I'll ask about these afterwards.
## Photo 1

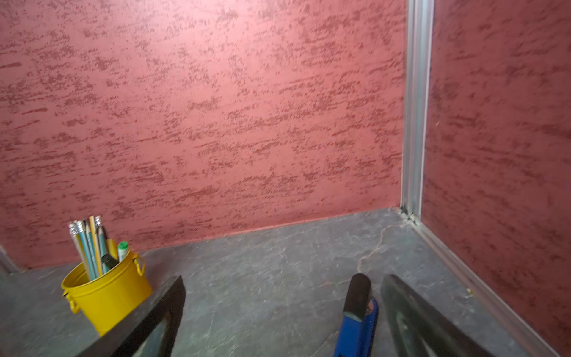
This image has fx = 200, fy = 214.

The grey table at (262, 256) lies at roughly 45.6 centimetres from the camera.
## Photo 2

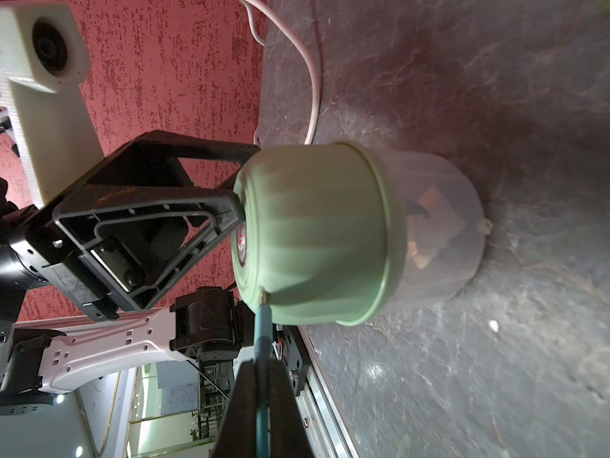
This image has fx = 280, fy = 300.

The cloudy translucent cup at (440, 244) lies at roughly 13.1 centimetres from the camera.
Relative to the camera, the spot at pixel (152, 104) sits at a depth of 49.7 centimetres.
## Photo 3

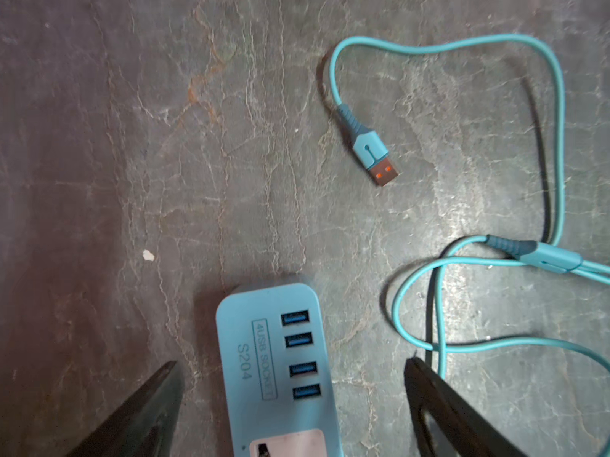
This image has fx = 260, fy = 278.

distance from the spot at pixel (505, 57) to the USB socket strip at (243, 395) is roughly 23.2 centimetres
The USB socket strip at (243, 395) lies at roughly 11.6 centimetres from the camera.
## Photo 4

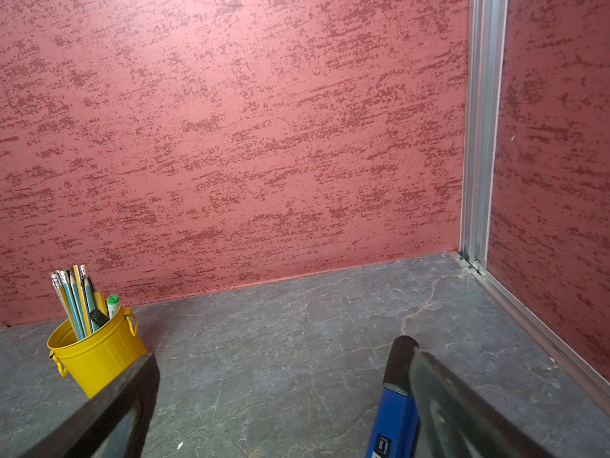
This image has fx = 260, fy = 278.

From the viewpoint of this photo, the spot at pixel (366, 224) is 52.8 centimetres away.
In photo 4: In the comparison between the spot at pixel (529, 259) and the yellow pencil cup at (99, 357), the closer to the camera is the yellow pencil cup at (99, 357).
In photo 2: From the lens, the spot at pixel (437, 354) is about 17.9 centimetres away.
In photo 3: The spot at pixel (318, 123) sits 15.6 centimetres from the camera.
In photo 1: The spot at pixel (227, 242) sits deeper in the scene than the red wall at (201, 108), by 7.1 centimetres.
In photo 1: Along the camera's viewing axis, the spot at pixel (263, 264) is 43.4 centimetres out.
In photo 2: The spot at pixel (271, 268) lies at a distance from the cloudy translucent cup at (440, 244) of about 7.5 centimetres.
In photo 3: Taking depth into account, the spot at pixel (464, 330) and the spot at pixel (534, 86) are 14.5 centimetres apart.
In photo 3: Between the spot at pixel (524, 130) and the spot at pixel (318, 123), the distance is 12.5 centimetres.
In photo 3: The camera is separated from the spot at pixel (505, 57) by 16.4 centimetres.
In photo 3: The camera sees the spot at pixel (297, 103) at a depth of 15.6 centimetres.
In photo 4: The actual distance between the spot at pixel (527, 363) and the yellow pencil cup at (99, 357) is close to 54.9 centimetres.
